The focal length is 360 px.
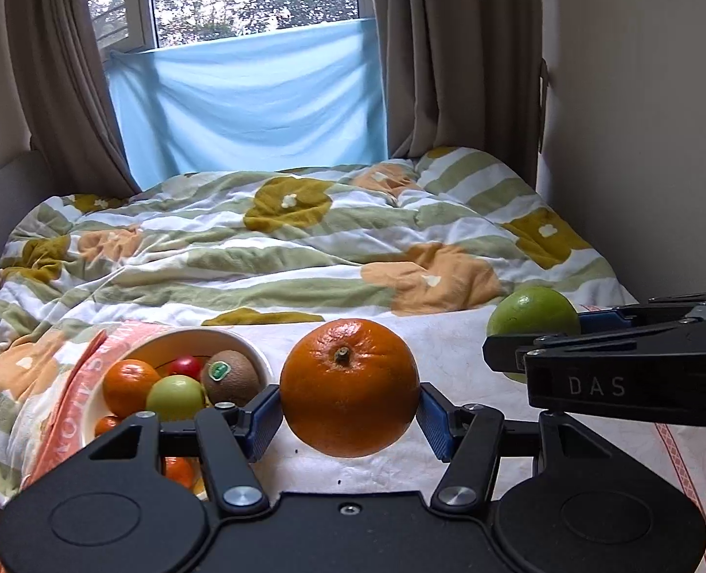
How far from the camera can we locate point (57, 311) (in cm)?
74.4

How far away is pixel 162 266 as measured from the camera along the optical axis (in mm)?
822

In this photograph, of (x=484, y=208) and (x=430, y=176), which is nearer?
(x=484, y=208)

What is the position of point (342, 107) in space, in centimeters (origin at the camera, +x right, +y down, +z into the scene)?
(-4.3, -74.2, 137.8)

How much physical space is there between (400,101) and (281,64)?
0.52 m

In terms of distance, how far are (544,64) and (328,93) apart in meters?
0.87

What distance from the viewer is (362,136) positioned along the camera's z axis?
57.28 inches

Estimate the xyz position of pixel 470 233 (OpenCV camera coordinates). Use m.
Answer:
(0.275, -0.128, 0.824)

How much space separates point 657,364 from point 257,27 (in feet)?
5.25

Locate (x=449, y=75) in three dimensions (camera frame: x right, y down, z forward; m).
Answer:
(0.319, -0.707, 1.035)

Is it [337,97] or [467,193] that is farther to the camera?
[337,97]

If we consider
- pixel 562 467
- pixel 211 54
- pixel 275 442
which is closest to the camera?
pixel 562 467

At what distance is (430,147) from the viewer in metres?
1.22

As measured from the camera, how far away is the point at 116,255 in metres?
0.89

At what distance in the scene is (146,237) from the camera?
95.2cm

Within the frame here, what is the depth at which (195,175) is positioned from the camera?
1.22 m

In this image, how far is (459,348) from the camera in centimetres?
36.1

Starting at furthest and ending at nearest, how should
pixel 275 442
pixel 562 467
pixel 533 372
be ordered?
pixel 275 442 > pixel 533 372 > pixel 562 467

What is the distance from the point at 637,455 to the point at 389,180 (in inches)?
40.93

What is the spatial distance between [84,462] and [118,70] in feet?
5.75

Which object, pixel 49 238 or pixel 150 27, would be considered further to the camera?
pixel 150 27

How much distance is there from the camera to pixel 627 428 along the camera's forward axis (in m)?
0.26

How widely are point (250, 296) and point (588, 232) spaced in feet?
3.54
